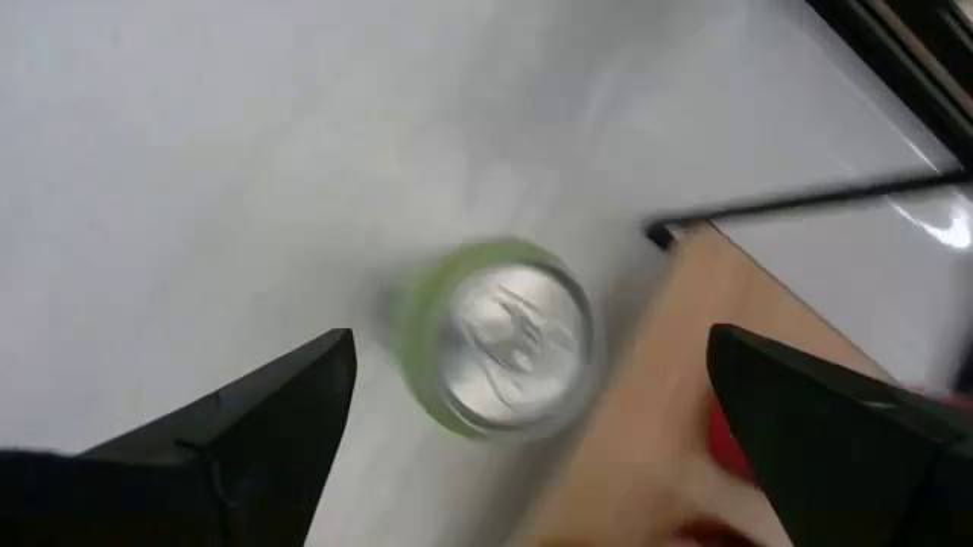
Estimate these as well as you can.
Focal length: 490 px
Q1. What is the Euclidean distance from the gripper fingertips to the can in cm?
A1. 4.2 centimetres

